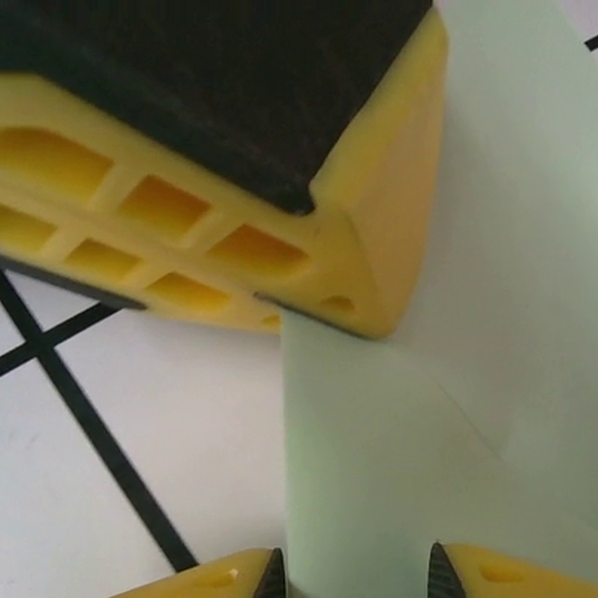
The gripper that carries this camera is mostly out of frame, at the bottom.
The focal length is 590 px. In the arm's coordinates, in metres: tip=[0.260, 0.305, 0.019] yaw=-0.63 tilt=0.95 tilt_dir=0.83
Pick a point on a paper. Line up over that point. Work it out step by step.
Paper: pixel (540, 327)
Going straight down, the gripper lands at: (354, 583)
Gap right in the image ≈ 0.042 m
Gap up in the image ≈ 0.053 m
Image right, in the arm's axes = (cos(yaw), sin(yaw)) = (cos(-0.63), sin(-0.63)) = (0.808, -0.589)
Image up, in the arm's axes = (-sin(yaw), cos(yaw)) = (0.589, 0.808)
Move = gap right × image right + gap up × image up = 0.042 × (0.808, -0.589) + 0.053 × (0.589, 0.808) = (0.065, 0.018) m
Target = tip + move = (0.260, 0.305) + (0.065, 0.018) = (0.325, 0.323) m
Length of the move = √(0.065² + 0.018²) = 0.067 m
Lined up already (within 0.02 m)? 0.067 ≥ 0.02, so no
